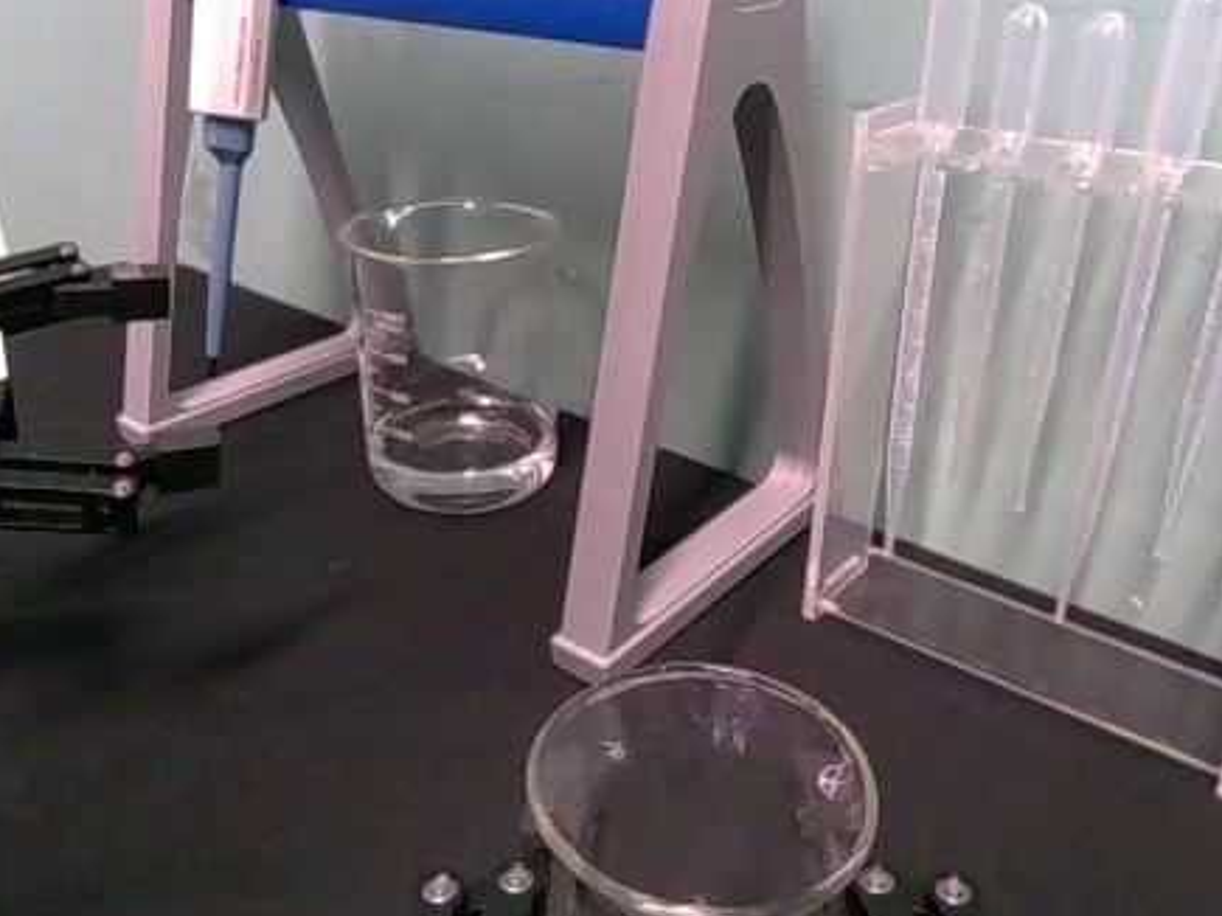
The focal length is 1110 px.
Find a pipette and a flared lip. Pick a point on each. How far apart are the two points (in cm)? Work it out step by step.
Pipette: pixel (1189, 71), depth ≈ 28.7 cm
Flared lip: pixel (546, 226), depth ≈ 47.3 cm
Difference in the image plane ≈ 18.3 cm
Depth difference = 47.3 − 28.7 = 18.6 cm
Straight-line distance = √(difference in the image plane² + depth difference²) = √(18.3² + 18.6²) = 26.1 cm
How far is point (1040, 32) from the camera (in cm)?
30.8
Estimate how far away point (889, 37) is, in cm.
39.6
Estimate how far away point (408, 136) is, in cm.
58.6
